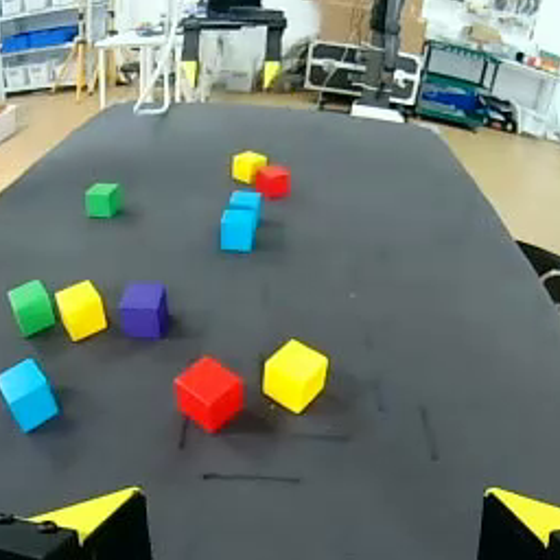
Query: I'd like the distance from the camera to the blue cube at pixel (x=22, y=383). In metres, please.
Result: I'd estimate 0.244 m.
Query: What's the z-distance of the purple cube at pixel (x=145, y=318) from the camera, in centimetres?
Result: Roughly 32.1 cm.
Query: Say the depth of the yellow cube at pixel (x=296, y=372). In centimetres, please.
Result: Depth: 29.1 cm.
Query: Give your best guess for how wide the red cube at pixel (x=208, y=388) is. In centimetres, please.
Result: Around 4.3 cm, I'd say.
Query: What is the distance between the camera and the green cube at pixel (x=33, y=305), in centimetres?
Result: Roughly 30.4 cm.
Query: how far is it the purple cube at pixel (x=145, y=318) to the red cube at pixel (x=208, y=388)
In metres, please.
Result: They're about 0.092 m apart.
